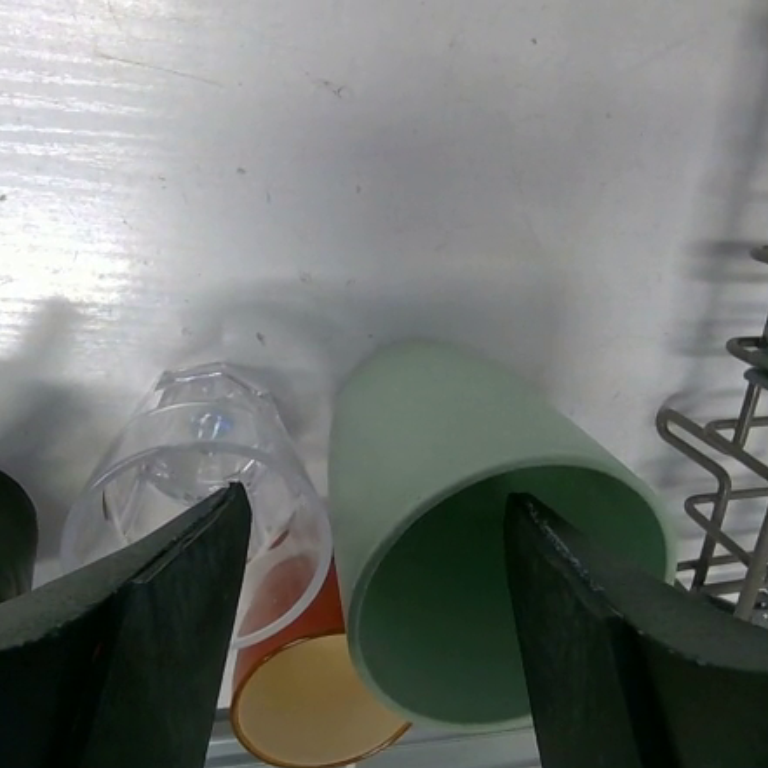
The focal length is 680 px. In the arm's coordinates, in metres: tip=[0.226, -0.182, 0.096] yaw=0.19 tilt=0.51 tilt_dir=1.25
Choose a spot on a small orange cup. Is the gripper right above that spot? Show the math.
Small orange cup: at (305, 713)
Spot straight below the gripper: (374, 503)
Offset right in the image ~ -0.016 m
Offset up in the image ~ -0.102 m
Image right, in the arm's axes = (cos(yaw), sin(yaw)) = (cos(0.19), sin(0.19)) = (0.982, 0.189)
Image up, in the arm's axes = (-sin(yaw), cos(yaw)) = (-0.189, 0.982)
Move = offset right * image right + offset up * image up = -0.016 * (0.982, 0.189) + (-0.102) * (-0.189, 0.982) = (0.004, -0.103) m
New position = tip + move = (0.226, -0.182) + (0.004, -0.103) = (0.230, -0.285) m
Distance to move = sqrt(0.004**2 + (-0.103)**2) = 0.103 m
Lined up (within 0.02 m)? 0.103 >= 0.02, so no
